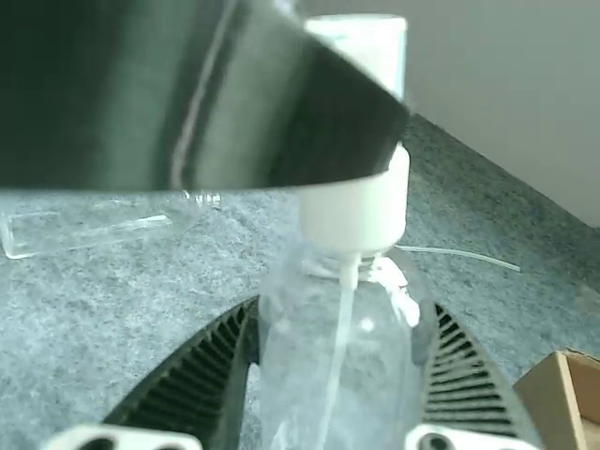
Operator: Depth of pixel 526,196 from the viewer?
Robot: From where the picture was taken, pixel 526,196 is about 0.404m away.
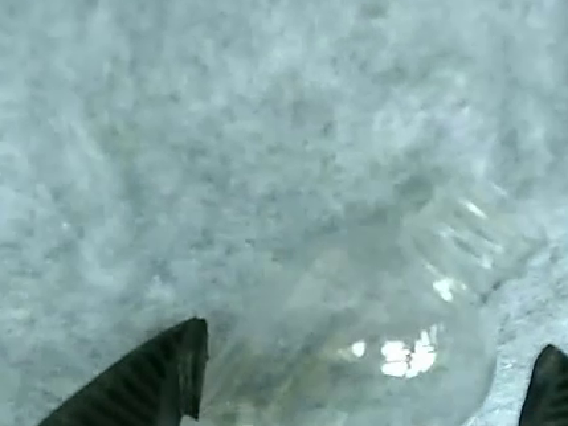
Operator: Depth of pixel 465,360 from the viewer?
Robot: From where the picture was taken, pixel 465,360 is about 0.155m away.
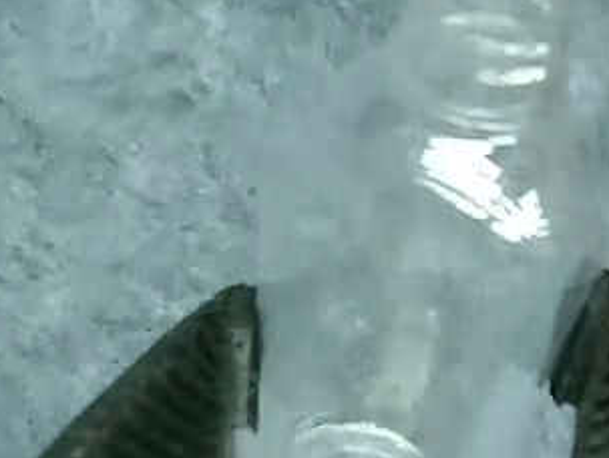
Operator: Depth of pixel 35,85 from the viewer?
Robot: From where the picture was taken, pixel 35,85 is about 0.169m away.
